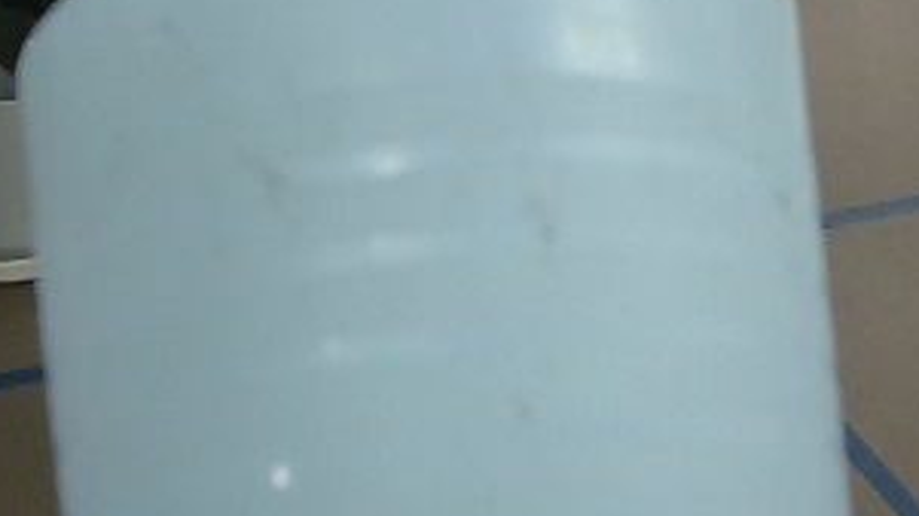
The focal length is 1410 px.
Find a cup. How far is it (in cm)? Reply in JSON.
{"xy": [444, 413], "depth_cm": 11.9}
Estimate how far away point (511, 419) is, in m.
0.119
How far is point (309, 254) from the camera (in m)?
0.122
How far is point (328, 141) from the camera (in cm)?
12.3
